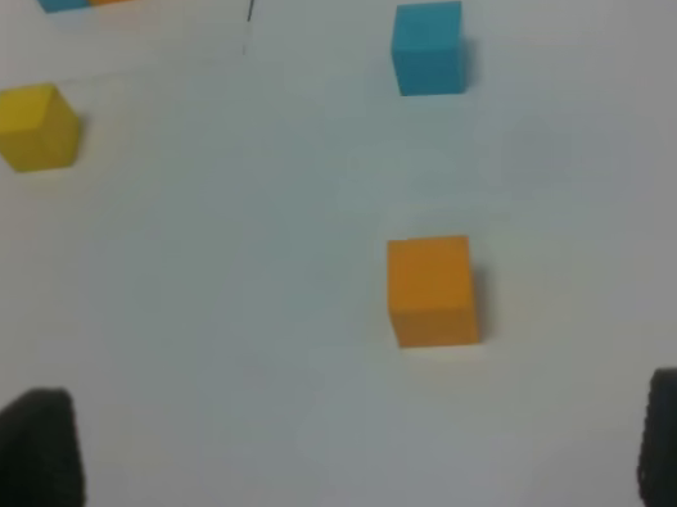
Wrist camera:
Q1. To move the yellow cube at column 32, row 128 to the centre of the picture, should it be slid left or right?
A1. right

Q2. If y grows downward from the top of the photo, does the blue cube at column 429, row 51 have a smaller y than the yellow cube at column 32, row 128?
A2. yes

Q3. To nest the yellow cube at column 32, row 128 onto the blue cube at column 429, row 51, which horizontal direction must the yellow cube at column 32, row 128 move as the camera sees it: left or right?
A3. right

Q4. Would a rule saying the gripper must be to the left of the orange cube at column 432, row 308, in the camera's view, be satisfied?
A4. yes

